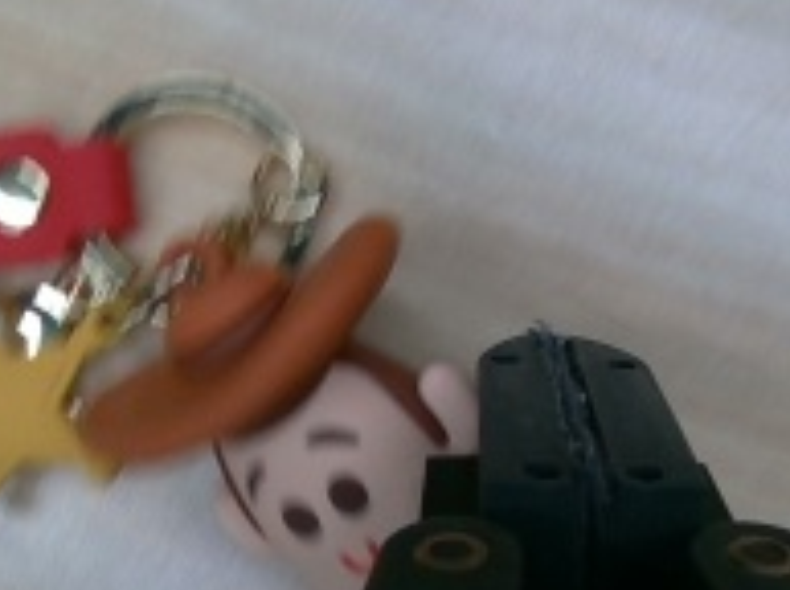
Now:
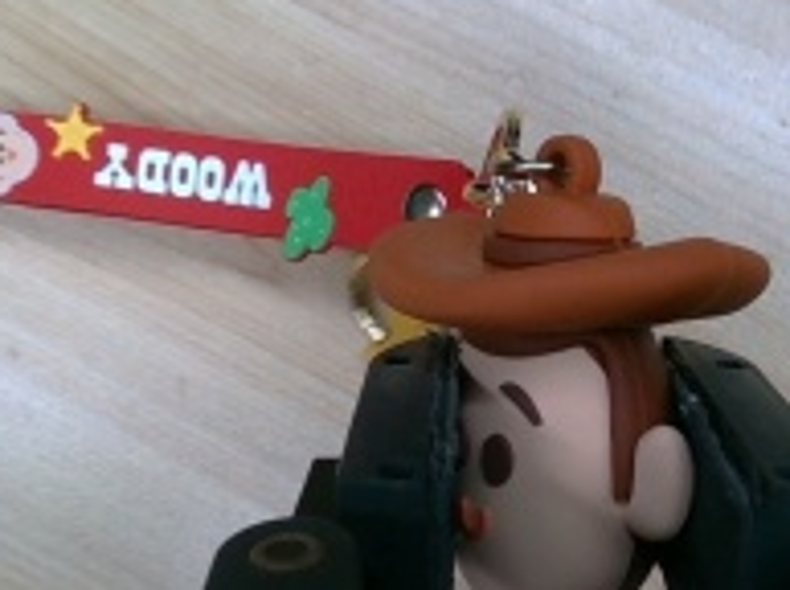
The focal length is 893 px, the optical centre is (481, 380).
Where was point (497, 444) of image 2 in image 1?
moved
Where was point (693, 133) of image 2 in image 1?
[372, 151]
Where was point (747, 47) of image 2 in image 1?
[440, 18]
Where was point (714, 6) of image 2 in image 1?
out of view
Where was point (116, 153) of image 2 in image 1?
out of view
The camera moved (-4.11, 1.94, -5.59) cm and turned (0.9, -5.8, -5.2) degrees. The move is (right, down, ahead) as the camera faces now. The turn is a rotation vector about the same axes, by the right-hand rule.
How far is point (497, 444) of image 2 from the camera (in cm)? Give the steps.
Match in image 1: it moved, so can't triangulate
Depth ≈ 9.2 cm
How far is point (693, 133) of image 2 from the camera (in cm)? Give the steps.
Match in image 1: (372, 151)
Lens distortion: small
Corrected for the turn = (372, 151) rotated by (-0.9, 5.8, 5.2) degrees = (483, 162)
Parallax in x = 483 − 693 = -210 px
Pixels from centre = 483 − 481 = 2 px
Depth = (focal length × move right − pixels from centre × move ahead) ÷ parallax = (893 × (-4.11) − 2 × (-5.59)) ÷ (-210) = (-3670.23 − (-11.18)) ÷ (-210) = -3659.05 ÷ (-210) = 17.4 cm
